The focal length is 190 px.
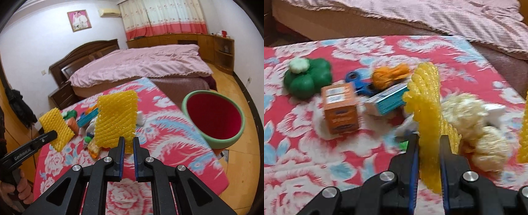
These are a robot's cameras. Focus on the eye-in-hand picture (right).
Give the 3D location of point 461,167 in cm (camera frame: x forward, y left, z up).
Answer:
(8.2, -3.0, -2.8)

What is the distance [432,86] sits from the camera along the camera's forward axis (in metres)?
0.118

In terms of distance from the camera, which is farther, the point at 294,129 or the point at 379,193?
the point at 294,129

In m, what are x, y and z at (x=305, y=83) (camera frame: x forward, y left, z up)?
(0.278, 0.147, 0.034)

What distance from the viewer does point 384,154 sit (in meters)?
0.241

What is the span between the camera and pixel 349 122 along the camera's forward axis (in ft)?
0.804

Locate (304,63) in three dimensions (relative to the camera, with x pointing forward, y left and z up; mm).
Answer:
(292, 160, 70)

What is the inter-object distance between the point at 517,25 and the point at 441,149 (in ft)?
3.141

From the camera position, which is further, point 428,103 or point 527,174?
point 527,174

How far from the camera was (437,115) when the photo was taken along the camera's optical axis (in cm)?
10.5

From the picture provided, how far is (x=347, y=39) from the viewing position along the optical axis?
0.427 m

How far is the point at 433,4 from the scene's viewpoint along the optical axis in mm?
823

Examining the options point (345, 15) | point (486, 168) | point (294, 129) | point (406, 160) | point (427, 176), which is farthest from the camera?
point (345, 15)

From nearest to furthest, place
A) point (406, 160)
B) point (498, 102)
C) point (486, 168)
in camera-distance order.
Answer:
point (406, 160) < point (486, 168) < point (498, 102)

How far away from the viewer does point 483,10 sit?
898mm

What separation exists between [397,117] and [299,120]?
0.150m

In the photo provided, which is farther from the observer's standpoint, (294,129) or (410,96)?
(294,129)

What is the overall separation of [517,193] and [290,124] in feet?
0.932

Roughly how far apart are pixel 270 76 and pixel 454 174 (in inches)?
14.85

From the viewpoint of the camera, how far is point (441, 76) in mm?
365

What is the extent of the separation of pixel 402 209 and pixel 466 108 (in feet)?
0.562

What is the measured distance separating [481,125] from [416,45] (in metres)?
0.297

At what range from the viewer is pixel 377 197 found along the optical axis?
0.068m
